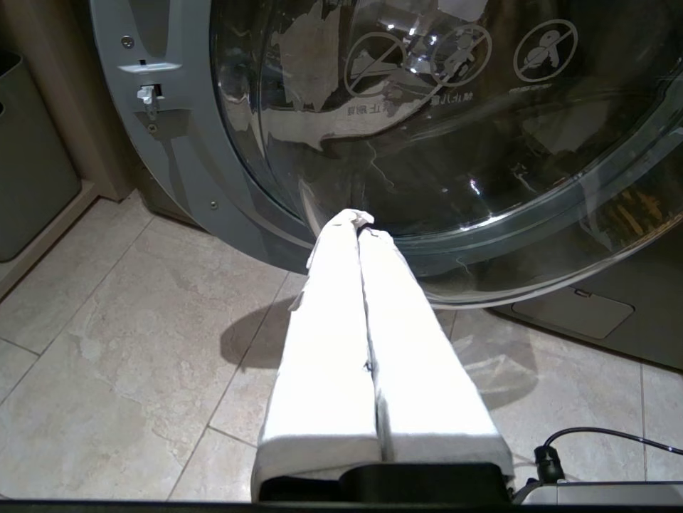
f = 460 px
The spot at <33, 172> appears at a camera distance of 86.2 cm.
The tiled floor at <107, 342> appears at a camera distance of 84.7 cm.
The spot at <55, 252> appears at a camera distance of 97.2 cm.
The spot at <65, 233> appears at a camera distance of 100.8 cm.
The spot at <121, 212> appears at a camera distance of 105.8 cm.
